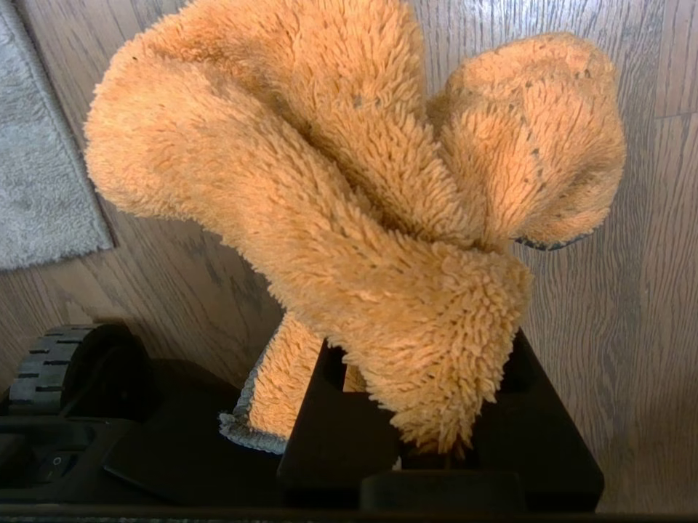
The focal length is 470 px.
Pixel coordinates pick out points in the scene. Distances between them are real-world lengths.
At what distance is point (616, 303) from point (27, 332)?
25.80 inches

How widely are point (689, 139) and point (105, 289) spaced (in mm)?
596

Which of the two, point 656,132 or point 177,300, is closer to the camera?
point 656,132

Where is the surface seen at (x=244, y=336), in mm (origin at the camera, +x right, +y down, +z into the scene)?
(-117, 83, 528)

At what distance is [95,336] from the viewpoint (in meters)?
0.47

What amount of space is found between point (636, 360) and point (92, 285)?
1.989 feet

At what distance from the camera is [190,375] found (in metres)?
0.55

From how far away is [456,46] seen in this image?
382 mm

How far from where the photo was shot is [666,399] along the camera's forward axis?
526mm

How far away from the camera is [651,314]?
1.579ft

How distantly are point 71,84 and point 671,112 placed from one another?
1.736 feet

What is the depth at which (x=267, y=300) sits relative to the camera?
50.4 centimetres

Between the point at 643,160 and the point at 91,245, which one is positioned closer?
the point at 643,160

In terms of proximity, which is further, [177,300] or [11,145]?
[177,300]

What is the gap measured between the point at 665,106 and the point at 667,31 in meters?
0.06

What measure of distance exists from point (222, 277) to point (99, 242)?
0.12 metres

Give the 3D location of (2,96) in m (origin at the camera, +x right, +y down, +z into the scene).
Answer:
(-0.298, -0.142, 0.413)

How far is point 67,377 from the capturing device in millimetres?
432

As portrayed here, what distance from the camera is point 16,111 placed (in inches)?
16.46

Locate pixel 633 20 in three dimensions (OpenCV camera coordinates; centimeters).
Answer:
(23.1, -19.6, 36.4)

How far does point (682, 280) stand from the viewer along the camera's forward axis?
46.1 centimetres
